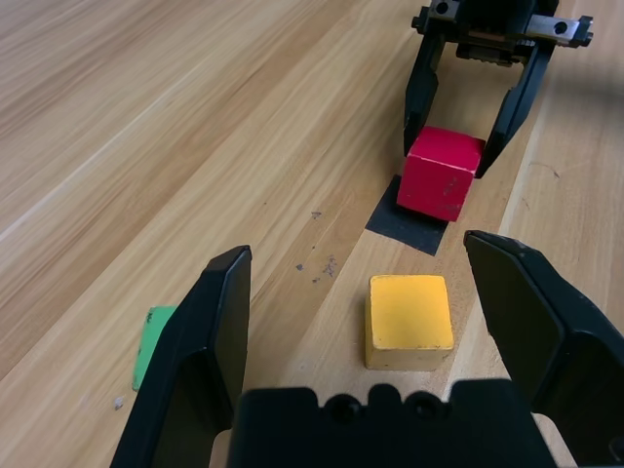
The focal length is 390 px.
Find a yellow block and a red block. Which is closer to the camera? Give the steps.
Yellow block: pixel (408, 316), depth ≈ 19.4 cm
Red block: pixel (443, 158), depth ≈ 23.1 cm
Comparison: 19.4 < 23.1
Closer to the camera: yellow block
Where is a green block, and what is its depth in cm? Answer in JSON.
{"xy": [159, 314], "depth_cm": 19.7}
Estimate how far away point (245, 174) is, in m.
0.303
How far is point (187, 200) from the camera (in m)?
0.289
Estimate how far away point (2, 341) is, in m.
0.231
